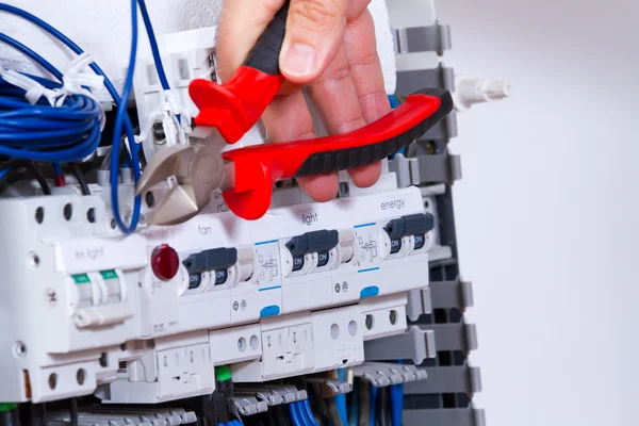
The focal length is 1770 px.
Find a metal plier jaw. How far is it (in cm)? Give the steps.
Location: (184, 177)
Opposite edges: (151, 223), (214, 130)
Apparent size = √((214 − 151)² + (223 − 130)²) = 112 px
Real size ≈ 5.1 cm
Distance = focal length × real size / apparent size = 1770 × 5.1 / 112 = 80.6 cm
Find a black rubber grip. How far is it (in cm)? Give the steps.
Location: (378, 148)
Opposite edges: (296, 177), (452, 107)
Apparent size = √((452 − 296)² + (177 − 107)²) = 171 px
Real size ≈ 8.7 cm
Distance = focal length × real size / apparent size = 1770 × 8.7 / 171 = 90.1 cm
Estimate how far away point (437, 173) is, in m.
1.088
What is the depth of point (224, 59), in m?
0.895
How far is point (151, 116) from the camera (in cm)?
88.0
